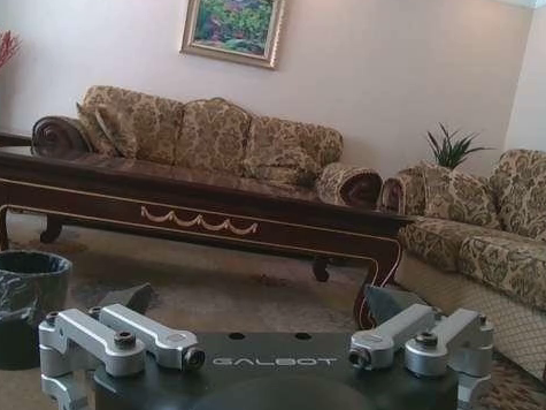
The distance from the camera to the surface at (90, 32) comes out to 3.48 m.
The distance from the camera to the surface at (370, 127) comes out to 3.98 m.
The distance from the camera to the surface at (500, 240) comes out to 2.09 m.
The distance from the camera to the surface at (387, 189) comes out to 3.00 m.
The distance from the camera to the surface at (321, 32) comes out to 3.79 m.
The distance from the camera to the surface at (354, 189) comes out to 3.05 m.
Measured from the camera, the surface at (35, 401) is 1.03 m away.
